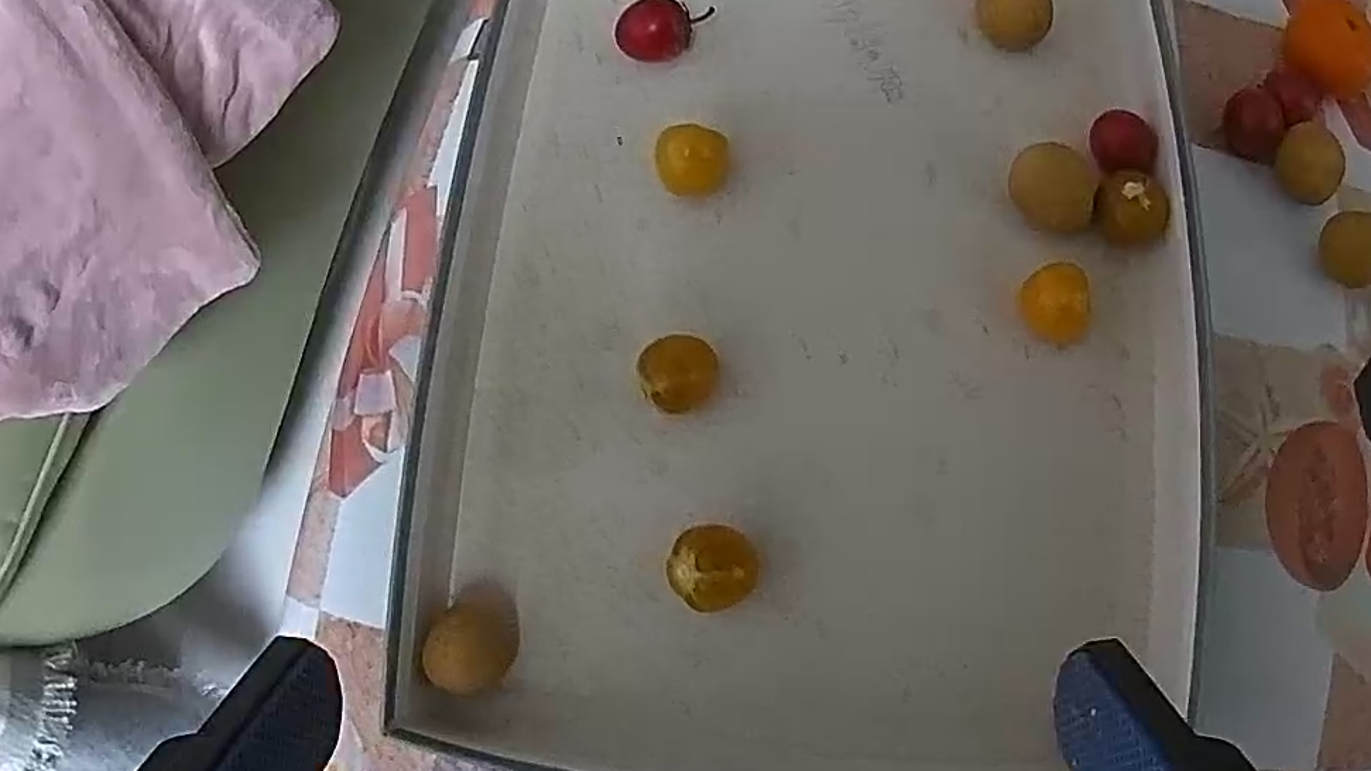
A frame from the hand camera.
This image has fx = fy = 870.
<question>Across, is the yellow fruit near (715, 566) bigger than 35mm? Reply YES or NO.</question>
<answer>NO</answer>
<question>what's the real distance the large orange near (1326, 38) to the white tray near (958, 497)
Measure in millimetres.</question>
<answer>Around 213mm.</answer>
